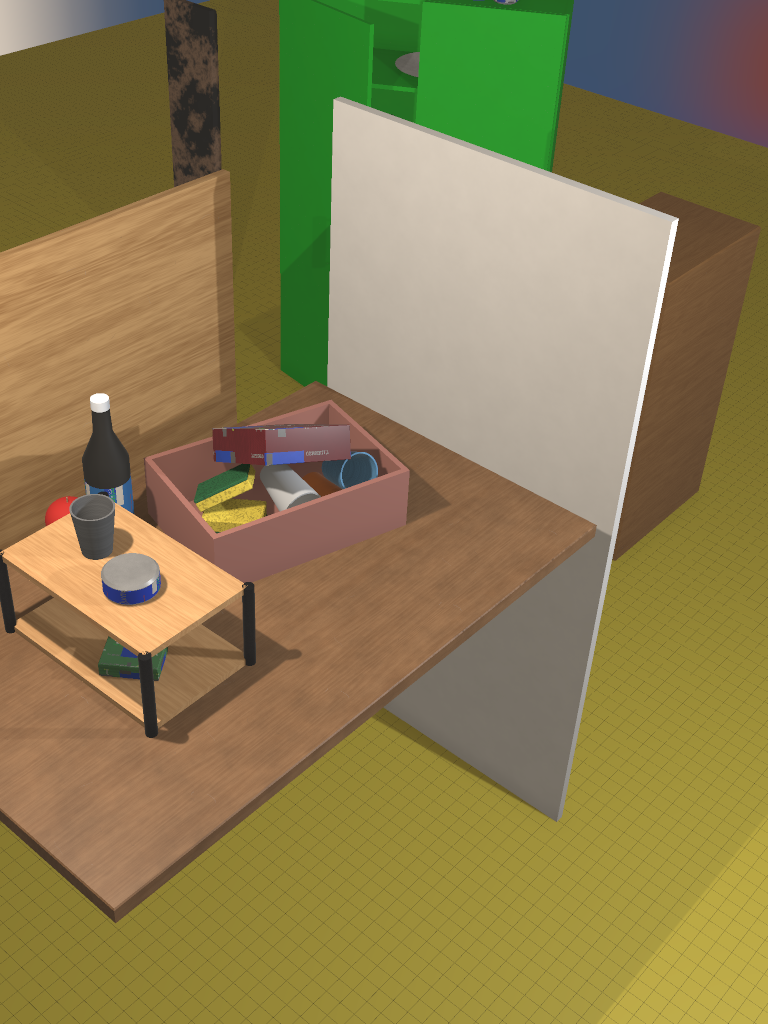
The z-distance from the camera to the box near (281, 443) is 2.2 m.
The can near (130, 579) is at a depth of 1.9 m.
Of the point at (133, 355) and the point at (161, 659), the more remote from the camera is the point at (133, 355).
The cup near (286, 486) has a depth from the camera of 2.2 m.
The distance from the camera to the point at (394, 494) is 2.3 m.
